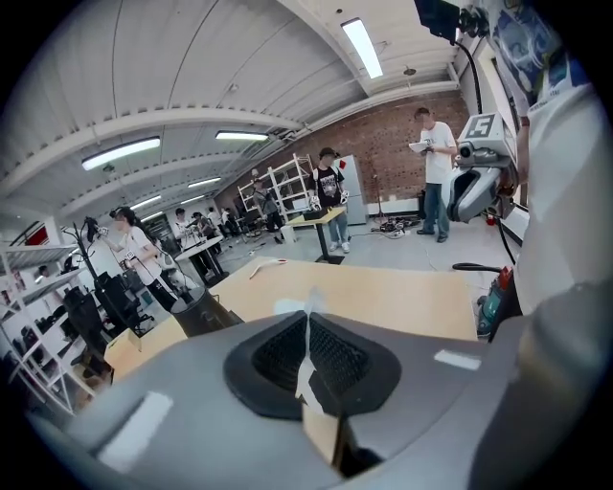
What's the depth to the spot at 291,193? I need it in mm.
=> roughly 4097 millimeters
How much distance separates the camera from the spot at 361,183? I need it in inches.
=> roughly 115.8 inches
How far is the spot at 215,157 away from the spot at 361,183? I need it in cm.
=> roughly 388.1 centimeters
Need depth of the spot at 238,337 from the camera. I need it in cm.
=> roughly 6.1 centimeters
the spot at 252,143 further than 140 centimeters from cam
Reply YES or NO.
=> YES
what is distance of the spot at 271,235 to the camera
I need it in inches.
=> roughly 174.9 inches
